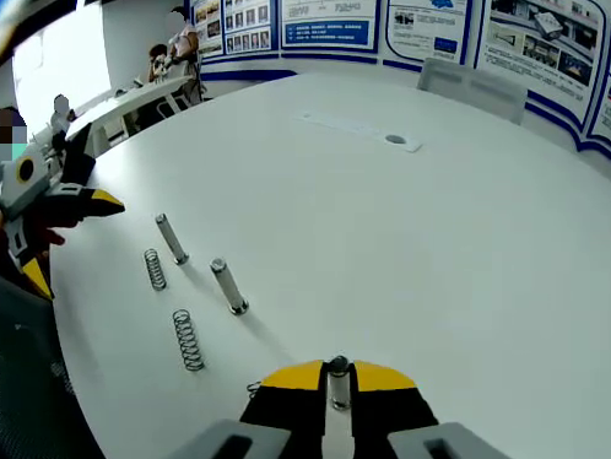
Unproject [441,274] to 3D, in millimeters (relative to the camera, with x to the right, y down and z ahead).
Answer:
(127, 42, 217)

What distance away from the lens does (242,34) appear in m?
2.54

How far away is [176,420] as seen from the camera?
135 millimetres

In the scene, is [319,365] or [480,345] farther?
[480,345]

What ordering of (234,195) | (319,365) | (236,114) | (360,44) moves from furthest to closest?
(360,44) > (236,114) > (234,195) > (319,365)

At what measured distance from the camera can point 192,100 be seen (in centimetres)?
210.1

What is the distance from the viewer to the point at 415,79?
172.0 cm

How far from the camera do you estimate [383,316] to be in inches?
7.59

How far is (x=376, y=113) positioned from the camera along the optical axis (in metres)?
0.56

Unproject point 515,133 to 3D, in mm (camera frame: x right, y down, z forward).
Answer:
(624, -310, 554)

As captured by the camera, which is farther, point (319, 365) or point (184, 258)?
point (184, 258)

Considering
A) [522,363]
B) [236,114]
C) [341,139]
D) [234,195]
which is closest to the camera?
[522,363]

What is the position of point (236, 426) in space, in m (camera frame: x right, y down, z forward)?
(-0.021, 0.052, 0.054)

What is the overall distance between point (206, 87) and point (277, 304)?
446.7 cm

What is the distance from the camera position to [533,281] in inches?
7.62

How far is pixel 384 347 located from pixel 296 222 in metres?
0.16

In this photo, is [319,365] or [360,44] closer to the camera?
[319,365]

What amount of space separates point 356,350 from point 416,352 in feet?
0.15

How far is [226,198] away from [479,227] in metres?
0.32

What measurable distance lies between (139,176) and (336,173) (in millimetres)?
368

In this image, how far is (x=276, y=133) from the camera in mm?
482

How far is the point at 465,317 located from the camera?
18.1 centimetres

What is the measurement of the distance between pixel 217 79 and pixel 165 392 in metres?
4.17
